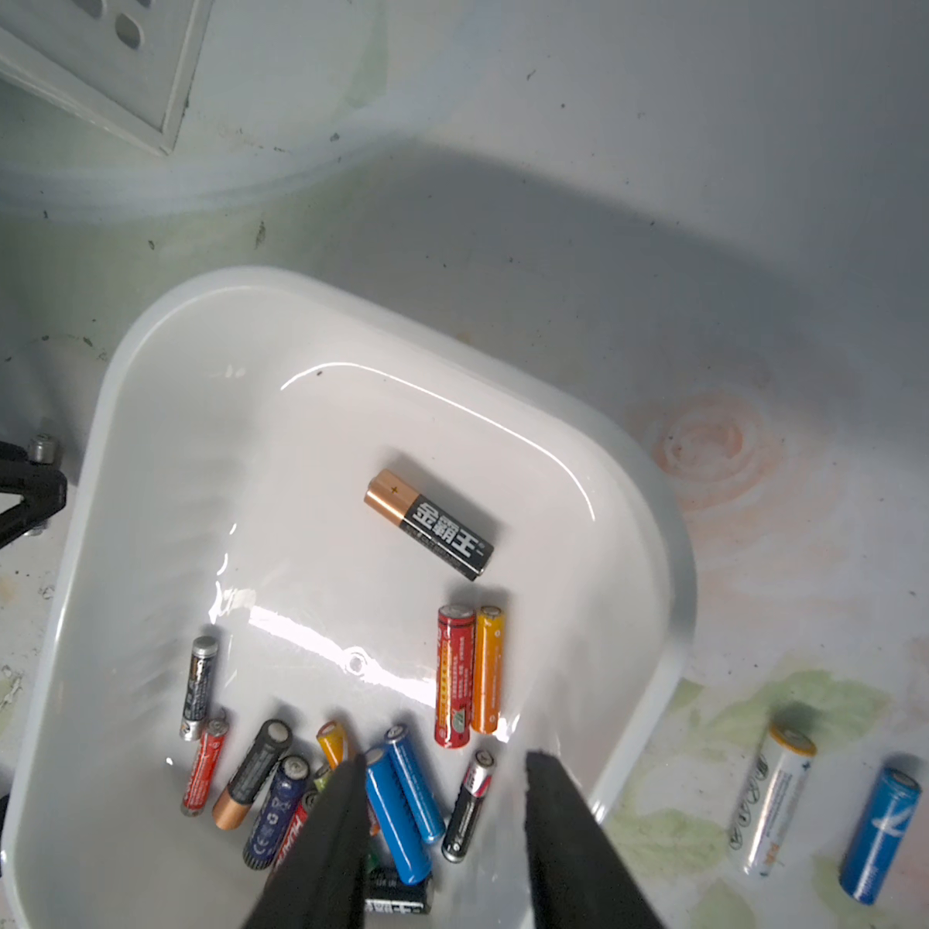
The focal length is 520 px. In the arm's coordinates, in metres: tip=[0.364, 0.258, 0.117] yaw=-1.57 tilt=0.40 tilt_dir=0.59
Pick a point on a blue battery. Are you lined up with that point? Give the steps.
Blue battery: at (382, 788)
Where the gripper would land: (496, 583)
Error right in the image ~ -0.042 m
Error up in the image ~ -0.080 m
Image right, in the arm's axes = (cos(yaw), sin(yaw)) = (cos(-1.57), sin(-1.57)) = (0.001, -1.000)
Image up, in the arm's axes = (-sin(yaw), cos(yaw)) = (1.000, 0.001)
Move = error right * image right + error up * image up = -0.042 * (0.001, -1.000) + (-0.080) * (1.000, 0.001) = (-0.080, 0.042) m
New position = tip + move = (0.364, 0.258) + (-0.080, 0.042) = (0.284, 0.300) m
Distance to move = sqrt((-0.080)**2 + 0.042**2) = 0.090 m
Lined up (within 0.02 m)? 0.090 >= 0.02, so no
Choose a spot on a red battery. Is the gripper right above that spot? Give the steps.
Red battery: at (454, 617)
Where the gripper would land: (496, 583)
Error right in the image ~ -0.014 m
Error up in the image ~ -0.011 m
Image right, in the arm's axes = (cos(yaw), sin(yaw)) = (cos(-1.57), sin(-1.57)) = (0.001, -1.000)
Image up, in the arm's axes = (-sin(yaw), cos(yaw)) = (1.000, 0.001)
Move = error right * image right + error up * image up = -0.014 * (0.001, -1.000) + (-0.011) * (1.000, 0.001) = (-0.011, 0.014) m
New position = tip + move = (0.364, 0.258) + (-0.011, 0.014) = (0.353, 0.272) m
Distance to move = sqrt((-0.011)**2 + 0.014**2) = 0.018 m
Lined up (within 0.02 m)? 0.018 < 0.02, so yes
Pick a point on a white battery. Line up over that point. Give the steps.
White battery: at (785, 756)
Where the gripper would land: (496, 583)
Error right in the image ~ 0.098 m
Error up in the image ~ -0.045 m
Image right, in the arm's axes = (cos(yaw), sin(yaw)) = (cos(-1.57), sin(-1.57)) = (0.001, -1.000)
Image up, in the arm's axes = (-sin(yaw), cos(yaw)) = (1.000, 0.001)
Move = error right * image right + error up * image up = 0.098 * (0.001, -1.000) + (-0.045) * (1.000, 0.001) = (-0.045, -0.098) m
New position = tip + move = (0.364, 0.258) + (-0.045, -0.098) = (0.319, 0.160) m
Distance to move = sqrt((-0.045)**2 + (-0.098)**2) = 0.108 m
Lined up before the move (within 0.02 m)? 0.108 >= 0.02, so no
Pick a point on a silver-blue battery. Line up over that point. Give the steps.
Silver-blue battery: at (398, 737)
Where the gripper would land: (496, 583)
Error right in the image ~ -0.037 m
Error up in the image ~ -0.061 m
Image right, in the arm's axes = (cos(yaw), sin(yaw)) = (cos(-1.57), sin(-1.57)) = (0.001, -1.000)
Image up, in the arm's axes = (-sin(yaw), cos(yaw)) = (1.000, 0.001)
Move = error right * image right + error up * image up = -0.037 * (0.001, -1.000) + (-0.061) * (1.000, 0.001) = (-0.061, 0.037) m
New position = tip + move = (0.364, 0.258) + (-0.061, 0.037) = (0.303, 0.295) m
Distance to move = sqrt((-0.061)**2 + 0.037**2) = 0.071 m
Lined up before the move (within 0.02 m)? 0.071 >= 0.02, so no
